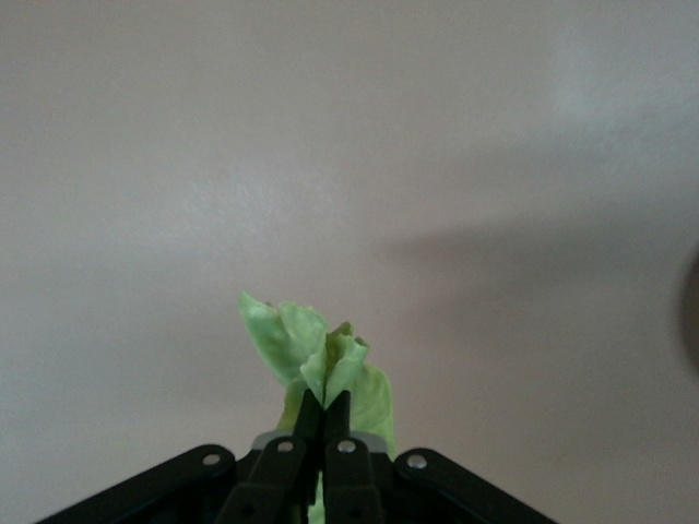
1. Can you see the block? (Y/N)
N
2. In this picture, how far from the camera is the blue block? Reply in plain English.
This photo doesn't show any blue block.
